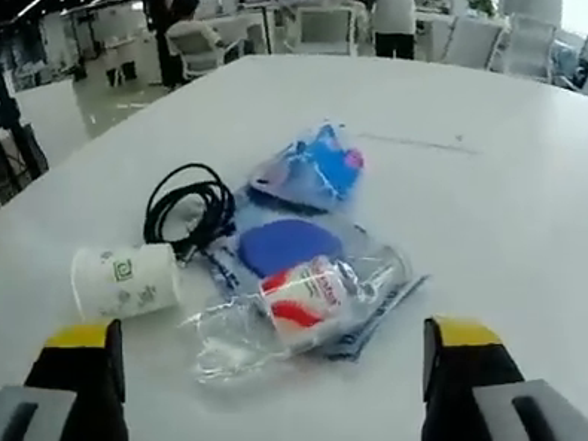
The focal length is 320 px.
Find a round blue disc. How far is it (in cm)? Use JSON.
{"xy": [273, 246], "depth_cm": 28.3}
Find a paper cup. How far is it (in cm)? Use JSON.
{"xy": [121, 282], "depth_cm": 21.7}
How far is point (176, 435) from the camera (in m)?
0.155
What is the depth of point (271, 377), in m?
0.192
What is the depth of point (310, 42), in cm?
210.4
